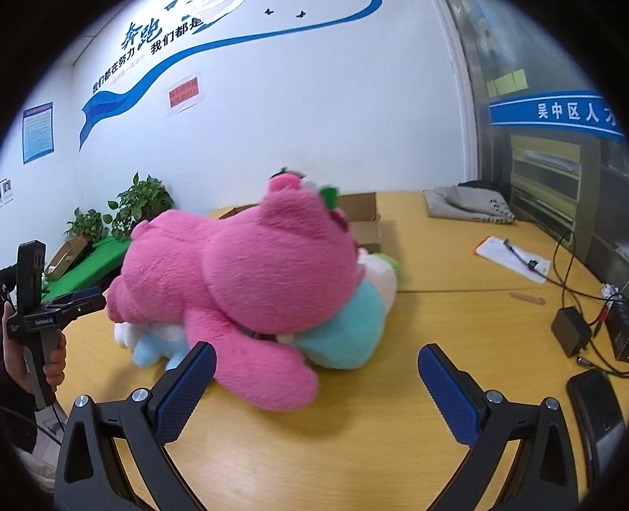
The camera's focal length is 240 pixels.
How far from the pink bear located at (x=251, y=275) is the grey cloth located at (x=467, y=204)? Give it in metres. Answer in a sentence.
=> The real-world distance between the grey cloth located at (x=467, y=204) and the pink bear located at (x=251, y=275) is approximately 0.731 m.
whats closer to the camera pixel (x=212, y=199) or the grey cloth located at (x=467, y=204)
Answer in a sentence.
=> Comparing pixel (x=212, y=199) with the grey cloth located at (x=467, y=204), the nearer to the camera is the grey cloth located at (x=467, y=204).
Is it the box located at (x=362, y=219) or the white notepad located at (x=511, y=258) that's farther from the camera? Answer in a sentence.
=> Depth comparison of the box located at (x=362, y=219) and the white notepad located at (x=511, y=258): the farther is the box.
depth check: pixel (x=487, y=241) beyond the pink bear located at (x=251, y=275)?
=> Yes
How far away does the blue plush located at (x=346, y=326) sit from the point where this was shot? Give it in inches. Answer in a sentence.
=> Seen from the camera, the blue plush located at (x=346, y=326) lies at a depth of 8.9 in.
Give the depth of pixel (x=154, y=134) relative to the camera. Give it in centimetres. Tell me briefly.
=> The range from the camera to pixel (x=154, y=134) is 110.3 cm.
